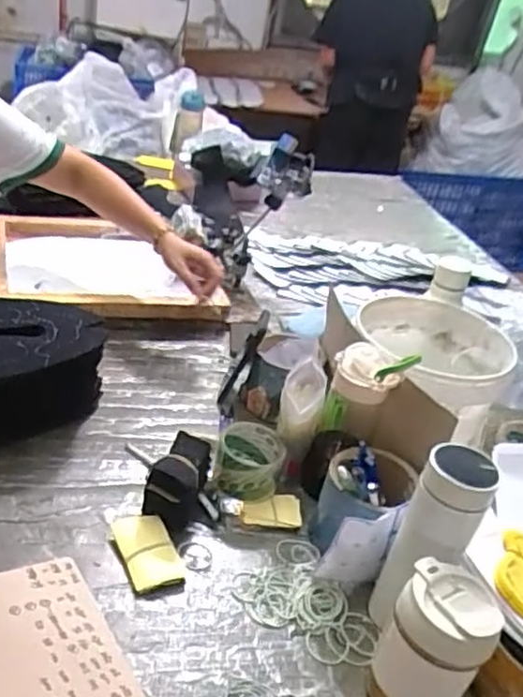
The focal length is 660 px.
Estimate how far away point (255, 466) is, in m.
0.815
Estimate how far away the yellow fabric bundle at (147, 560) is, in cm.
75.9
